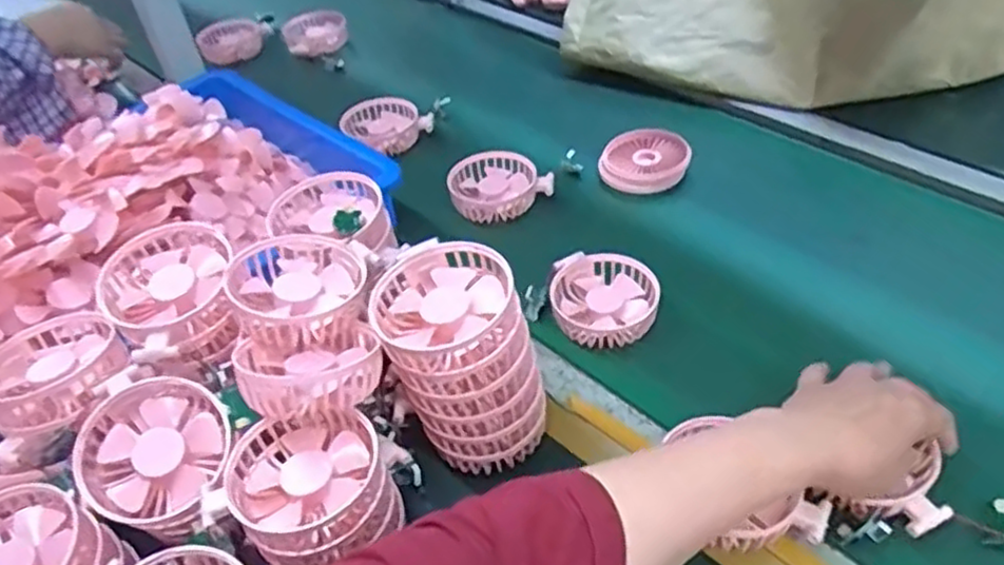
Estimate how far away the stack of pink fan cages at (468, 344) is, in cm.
51.8
